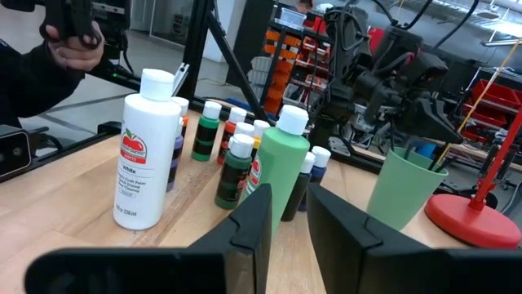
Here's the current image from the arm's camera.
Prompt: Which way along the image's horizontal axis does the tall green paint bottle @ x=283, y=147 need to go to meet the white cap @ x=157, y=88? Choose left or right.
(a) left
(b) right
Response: a

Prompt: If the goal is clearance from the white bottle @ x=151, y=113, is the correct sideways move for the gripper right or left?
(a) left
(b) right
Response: b

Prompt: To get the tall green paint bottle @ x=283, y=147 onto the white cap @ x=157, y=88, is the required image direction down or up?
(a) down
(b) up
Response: b

